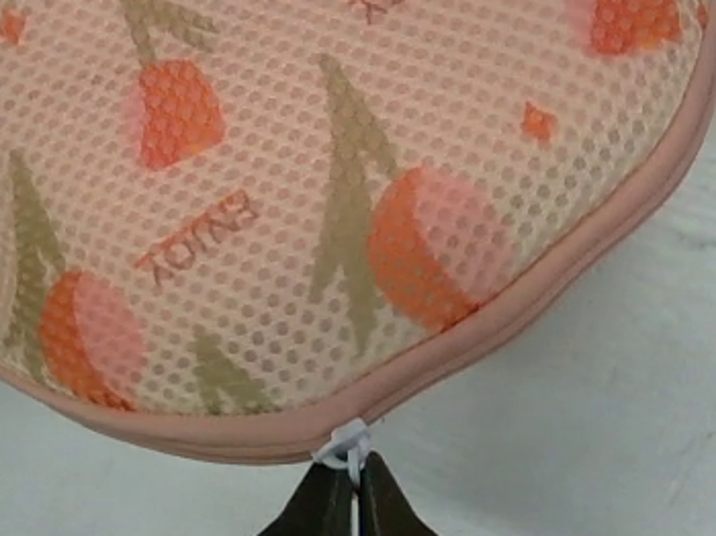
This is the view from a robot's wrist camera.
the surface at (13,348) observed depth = 5.9 inches.
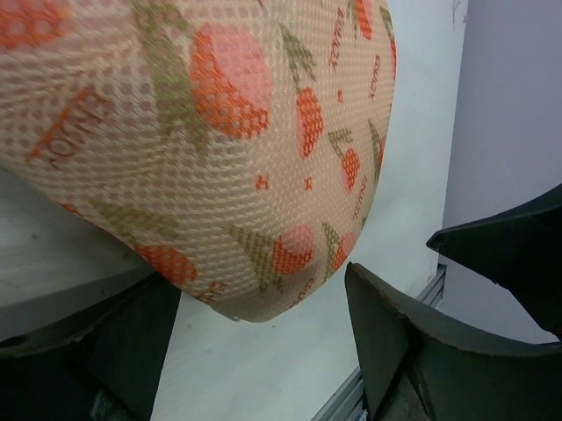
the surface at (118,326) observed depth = 3.5 inches.
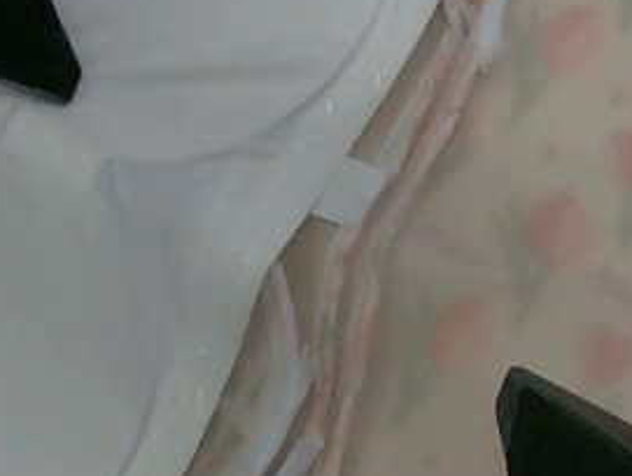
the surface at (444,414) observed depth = 12.3 inches.
